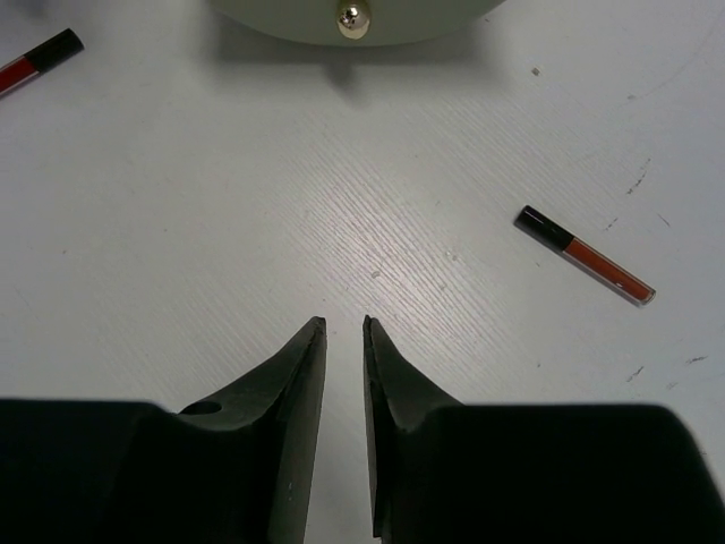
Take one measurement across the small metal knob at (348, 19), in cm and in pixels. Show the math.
True size ~ 2.0 cm
Opposite edges: (338, 19), (369, 19)
Size in pixels = 369 - 338 = 31 px
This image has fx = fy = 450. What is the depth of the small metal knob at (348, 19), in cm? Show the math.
Distance from the camera = focal length * true size / size in pixels = 450 * 2.0 / 31 = 29.0 cm
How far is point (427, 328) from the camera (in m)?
0.301
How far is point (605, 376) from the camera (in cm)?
29.5
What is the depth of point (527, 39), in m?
0.336
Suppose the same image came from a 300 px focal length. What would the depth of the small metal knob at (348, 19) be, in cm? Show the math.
Distance from the camera = focal length * true size / size in pixels = 300 * 2.0 / 31 = 19.4 cm
